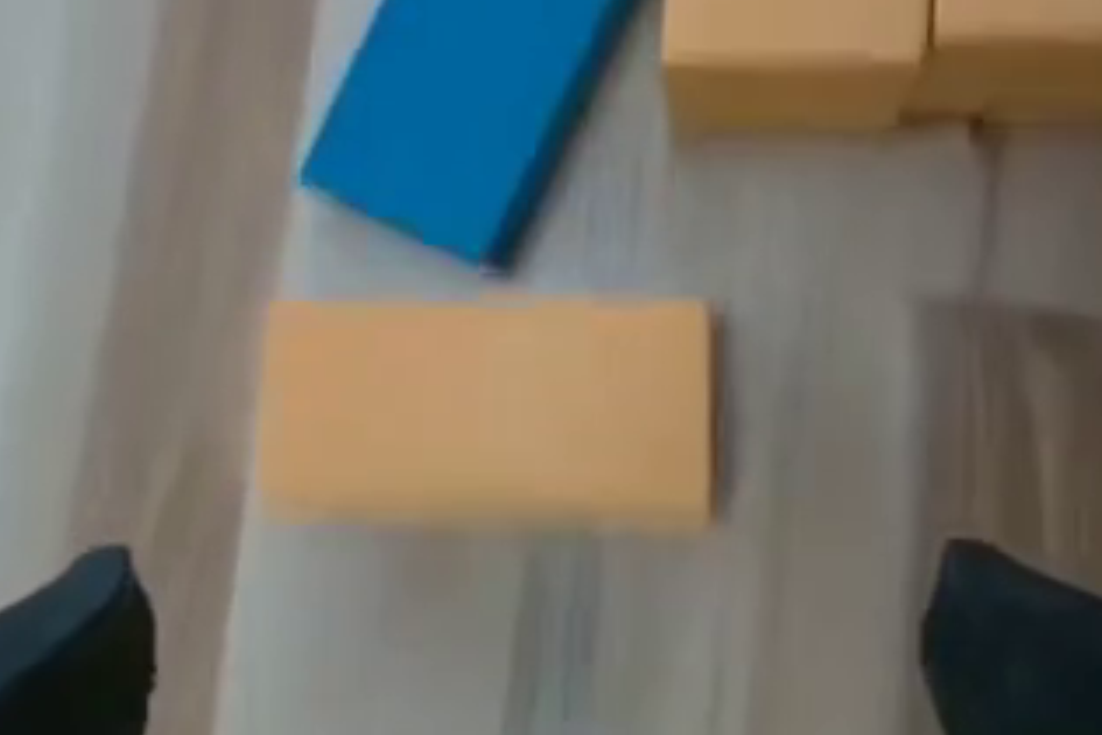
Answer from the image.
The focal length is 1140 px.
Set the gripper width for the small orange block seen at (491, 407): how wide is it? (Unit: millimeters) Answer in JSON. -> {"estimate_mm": 29}
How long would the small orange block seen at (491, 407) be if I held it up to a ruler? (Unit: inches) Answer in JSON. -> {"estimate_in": 2.3}
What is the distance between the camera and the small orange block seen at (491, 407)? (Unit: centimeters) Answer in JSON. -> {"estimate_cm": 13.7}
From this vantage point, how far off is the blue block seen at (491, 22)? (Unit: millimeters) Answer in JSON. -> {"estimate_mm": 145}
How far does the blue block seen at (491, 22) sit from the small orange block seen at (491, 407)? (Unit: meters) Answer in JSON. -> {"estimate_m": 0.050}
